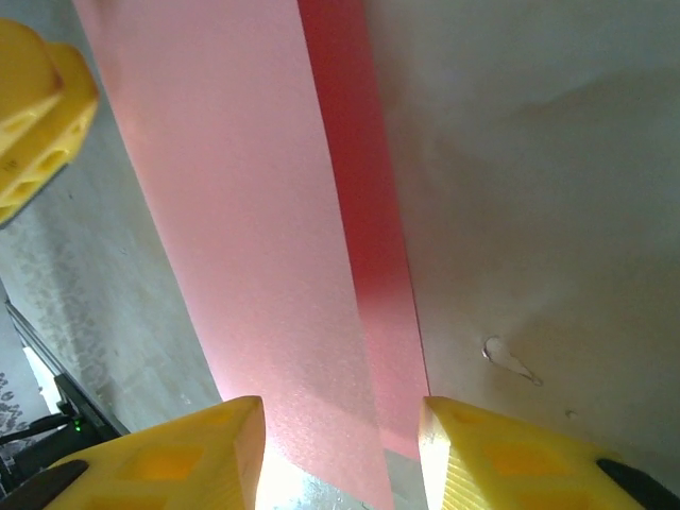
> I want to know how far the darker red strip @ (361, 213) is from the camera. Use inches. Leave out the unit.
3.6
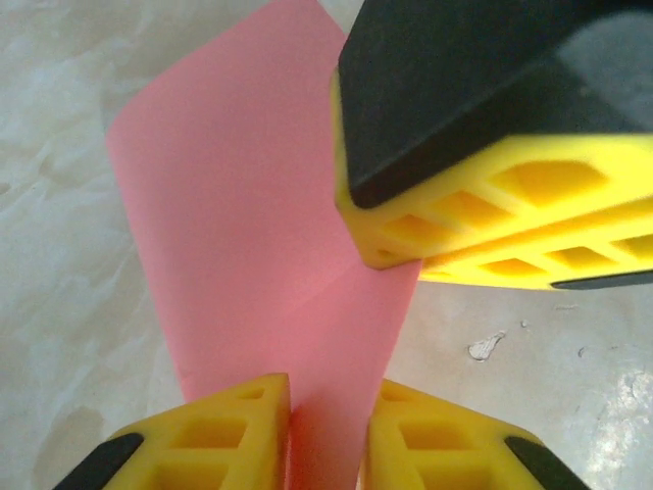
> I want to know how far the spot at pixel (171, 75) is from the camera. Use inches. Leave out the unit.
6.5
